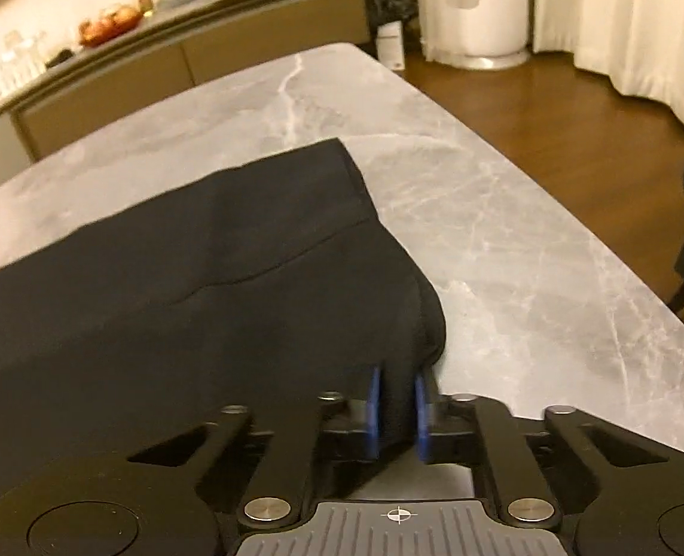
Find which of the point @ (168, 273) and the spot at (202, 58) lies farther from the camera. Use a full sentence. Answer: Seen from the camera, of the point @ (168, 273) and the spot at (202, 58) the further one is the spot at (202, 58).
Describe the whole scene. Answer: A gripper is pinching a piece of black fabric that lies on a grey marble-patterned table. Behind the table are a counter with some items on it, a brown wood-look floor, a white rounded object and a pale curtain.
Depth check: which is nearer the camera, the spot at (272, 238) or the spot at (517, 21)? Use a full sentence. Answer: Of the spot at (272, 238) and the spot at (517, 21), the shallower in depth is the spot at (272, 238).
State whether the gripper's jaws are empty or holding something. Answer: The jaws are pinching the edge of the black fabric.
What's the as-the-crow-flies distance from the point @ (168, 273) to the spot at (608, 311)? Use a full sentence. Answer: The estimated distance from the spot at (608, 311) to the point @ (168, 273) is 19.6 centimetres.
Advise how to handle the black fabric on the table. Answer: Pinch an edge and lift gently.
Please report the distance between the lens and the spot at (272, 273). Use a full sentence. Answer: In this image, the depth of the spot at (272, 273) is roughly 18.3 centimetres.
